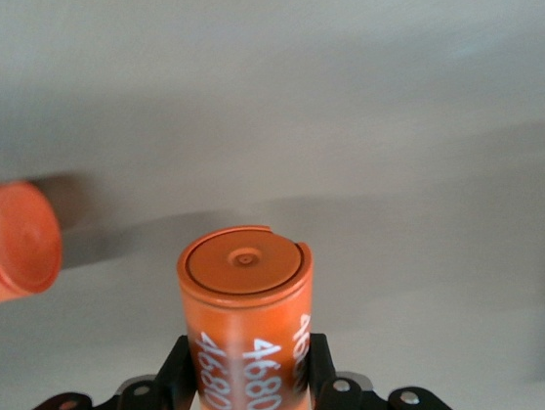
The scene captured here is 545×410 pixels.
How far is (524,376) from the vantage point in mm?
257

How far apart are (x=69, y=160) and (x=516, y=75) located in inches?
8.16

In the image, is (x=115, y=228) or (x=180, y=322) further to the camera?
(x=180, y=322)

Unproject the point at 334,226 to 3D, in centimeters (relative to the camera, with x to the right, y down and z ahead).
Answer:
(3.2, 1.1, 19.3)

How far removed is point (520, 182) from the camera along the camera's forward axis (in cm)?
19.8

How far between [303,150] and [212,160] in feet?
0.138

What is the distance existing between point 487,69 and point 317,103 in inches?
3.20

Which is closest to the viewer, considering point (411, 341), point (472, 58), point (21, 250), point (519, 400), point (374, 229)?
point (21, 250)

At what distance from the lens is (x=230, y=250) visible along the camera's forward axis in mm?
135

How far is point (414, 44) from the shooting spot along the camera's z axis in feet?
0.541

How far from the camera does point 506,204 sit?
202mm

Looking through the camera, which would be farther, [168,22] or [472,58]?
[472,58]

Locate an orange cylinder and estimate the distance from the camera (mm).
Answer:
[244,296], 113 mm

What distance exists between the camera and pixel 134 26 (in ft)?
0.488

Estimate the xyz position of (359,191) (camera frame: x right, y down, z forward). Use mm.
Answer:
(44, -7, 188)

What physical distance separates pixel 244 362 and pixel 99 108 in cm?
11.7

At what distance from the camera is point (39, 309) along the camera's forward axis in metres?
0.189

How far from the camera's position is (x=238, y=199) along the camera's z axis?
0.181 meters
